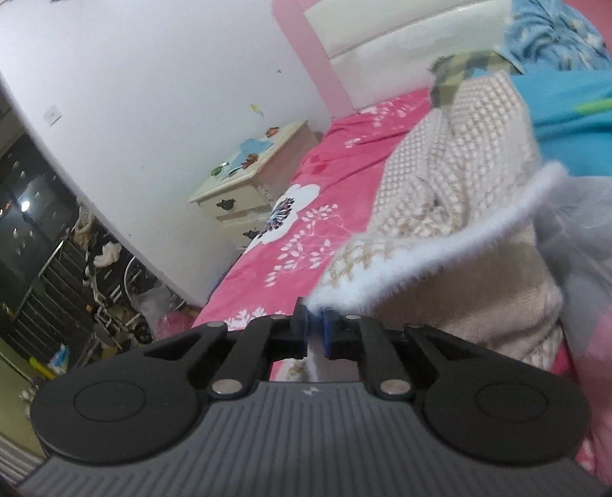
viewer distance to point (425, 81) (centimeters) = 70
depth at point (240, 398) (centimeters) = 6
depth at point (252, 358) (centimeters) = 7
